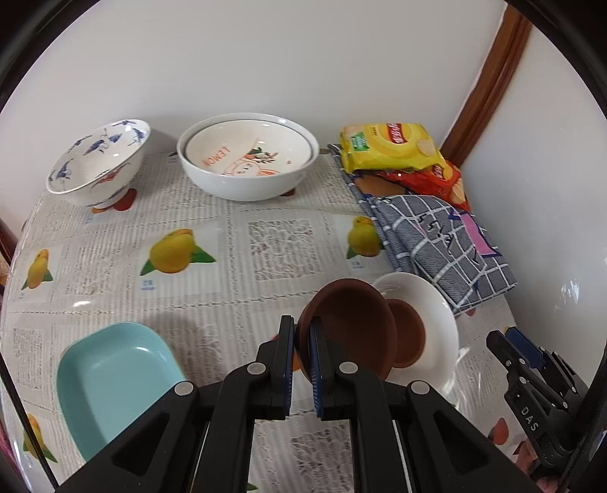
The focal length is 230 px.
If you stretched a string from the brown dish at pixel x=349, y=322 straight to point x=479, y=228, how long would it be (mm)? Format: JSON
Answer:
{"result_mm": 380}
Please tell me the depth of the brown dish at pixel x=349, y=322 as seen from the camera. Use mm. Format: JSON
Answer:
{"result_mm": 139}
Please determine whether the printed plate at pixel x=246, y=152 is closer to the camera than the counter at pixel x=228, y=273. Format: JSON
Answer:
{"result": false}
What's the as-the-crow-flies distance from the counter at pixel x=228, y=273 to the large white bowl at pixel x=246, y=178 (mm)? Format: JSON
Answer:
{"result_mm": 103}
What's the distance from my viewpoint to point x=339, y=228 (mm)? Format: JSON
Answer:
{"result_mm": 305}
